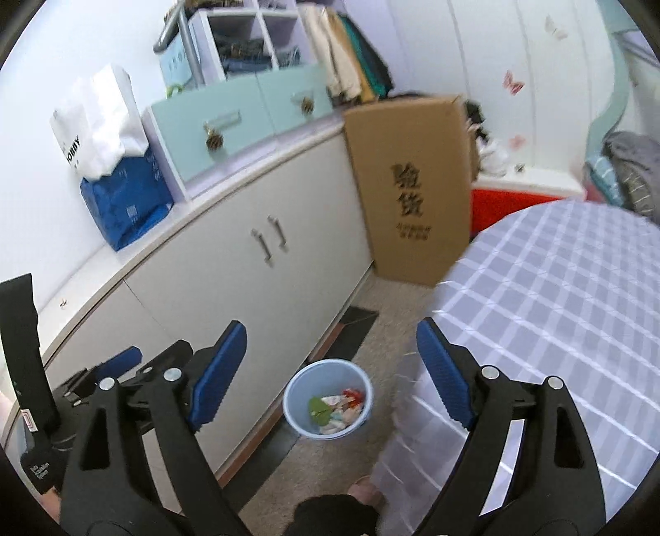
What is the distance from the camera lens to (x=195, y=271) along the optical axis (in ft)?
1.777

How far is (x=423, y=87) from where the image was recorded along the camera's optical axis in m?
1.194

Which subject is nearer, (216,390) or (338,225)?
(216,390)

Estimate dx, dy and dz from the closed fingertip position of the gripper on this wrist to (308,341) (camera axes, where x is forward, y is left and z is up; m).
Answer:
(0.824, 0.089, -0.299)

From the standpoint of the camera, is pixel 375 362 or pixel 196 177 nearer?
pixel 196 177

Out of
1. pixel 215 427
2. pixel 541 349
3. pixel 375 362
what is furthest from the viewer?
pixel 375 362

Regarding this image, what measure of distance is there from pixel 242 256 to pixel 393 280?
0.852 meters

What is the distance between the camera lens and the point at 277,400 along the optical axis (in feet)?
2.736

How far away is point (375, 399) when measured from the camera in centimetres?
80.9

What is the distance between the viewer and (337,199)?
3.216ft

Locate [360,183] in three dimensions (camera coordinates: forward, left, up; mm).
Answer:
(1039, -124, 300)

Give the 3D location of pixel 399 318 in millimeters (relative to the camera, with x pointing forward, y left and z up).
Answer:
(1081, -305, -283)

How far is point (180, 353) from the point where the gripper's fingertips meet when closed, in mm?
110

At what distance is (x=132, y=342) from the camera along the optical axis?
407 millimetres

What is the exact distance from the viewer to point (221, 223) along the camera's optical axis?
1.923 ft

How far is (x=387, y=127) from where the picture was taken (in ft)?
2.676

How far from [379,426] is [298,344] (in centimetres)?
42.5

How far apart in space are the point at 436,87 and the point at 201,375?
162.4 cm

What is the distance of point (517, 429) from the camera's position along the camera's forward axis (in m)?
0.111

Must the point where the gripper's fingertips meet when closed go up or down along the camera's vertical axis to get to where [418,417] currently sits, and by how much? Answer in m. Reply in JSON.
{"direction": "down", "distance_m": 0.083}

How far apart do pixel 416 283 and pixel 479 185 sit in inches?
23.66

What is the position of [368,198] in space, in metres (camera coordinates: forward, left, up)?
(1.063, -0.161, 0.240)

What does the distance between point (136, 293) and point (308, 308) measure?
0.613 metres

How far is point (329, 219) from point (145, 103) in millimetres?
904

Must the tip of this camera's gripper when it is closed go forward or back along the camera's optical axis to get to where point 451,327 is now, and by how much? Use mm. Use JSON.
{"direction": "forward", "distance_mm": 75}

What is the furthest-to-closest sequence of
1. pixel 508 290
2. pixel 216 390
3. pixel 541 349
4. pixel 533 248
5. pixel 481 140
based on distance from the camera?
pixel 481 140 → pixel 533 248 → pixel 508 290 → pixel 541 349 → pixel 216 390

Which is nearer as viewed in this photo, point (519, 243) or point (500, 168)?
point (519, 243)
